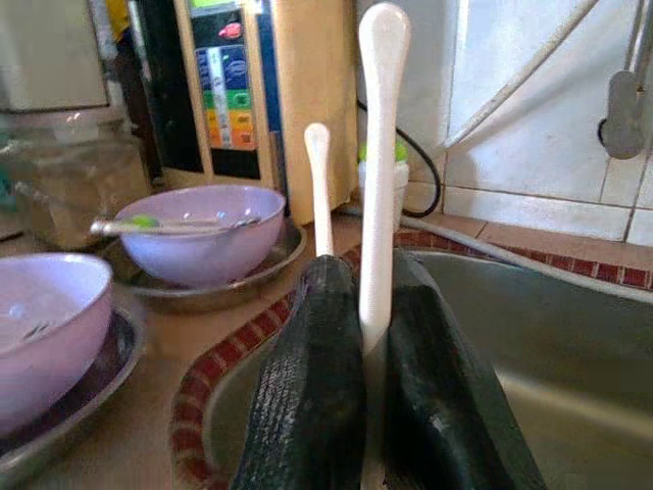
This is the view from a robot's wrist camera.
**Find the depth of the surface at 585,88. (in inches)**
Close to 15.6 in.

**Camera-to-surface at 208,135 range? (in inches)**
It's 17.8 in away.

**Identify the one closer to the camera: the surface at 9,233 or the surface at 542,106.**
The surface at 542,106, I think.

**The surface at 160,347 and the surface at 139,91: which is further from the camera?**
Looks like the surface at 139,91.

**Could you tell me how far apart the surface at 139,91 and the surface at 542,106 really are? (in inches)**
About 18.2 in apart.

